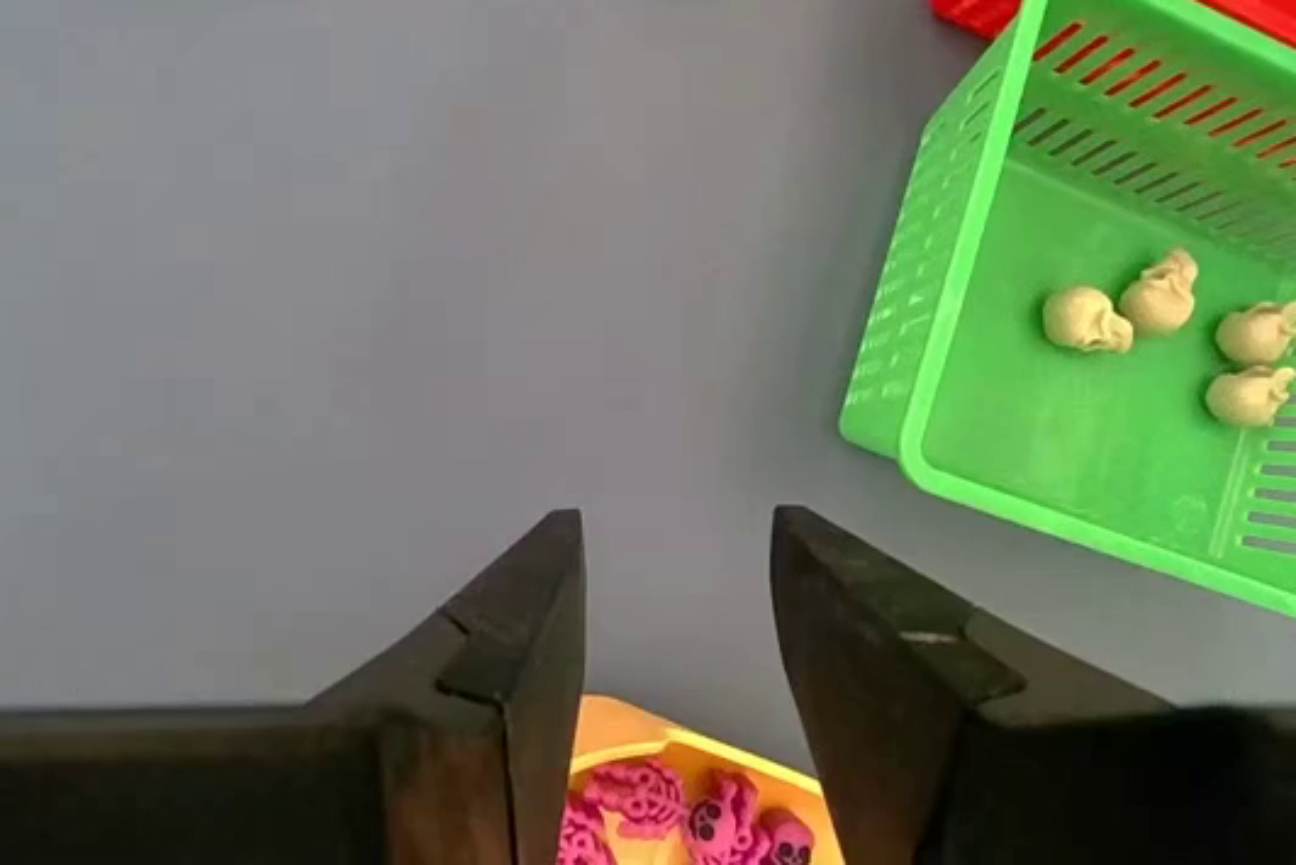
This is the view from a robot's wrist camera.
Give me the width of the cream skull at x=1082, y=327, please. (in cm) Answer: That'd be about 2.0 cm.
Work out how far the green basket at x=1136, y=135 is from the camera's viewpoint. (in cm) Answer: Around 19.3 cm.
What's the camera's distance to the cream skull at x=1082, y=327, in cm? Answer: About 20.3 cm.
